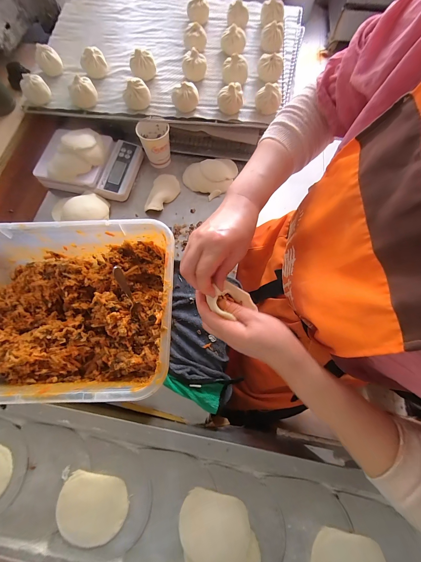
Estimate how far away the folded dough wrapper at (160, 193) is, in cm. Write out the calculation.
Endpoints: (171, 174), (157, 211)
Real size ≈ 9.4 cm
Size in pixels = √((171 - 157)² + (211 - 174)²) = 40 px
Focal length ≈ 230 px
Distance = focal length × real size / size in pixels = 230 × 9.4 / 40 = 54.0 cm
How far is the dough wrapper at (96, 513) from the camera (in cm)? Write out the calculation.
Endpoints: (90, 471), (90, 548)
Real size ≈ 11.2 cm
Size in pixels = 548 - 471 = 77 px
Distance = focal length × real size / size in pixels = 230 × 11.2 / 77 = 33.5 cm
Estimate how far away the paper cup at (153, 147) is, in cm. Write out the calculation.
Endpoints: (155, 120), (155, 168)
Real size ≈ 11.3 cm
Size in pixels = 168 - 120 = 48 px
Distance = focal length × real size / size in pixels = 230 × 11.3 / 48 = 54.1 cm
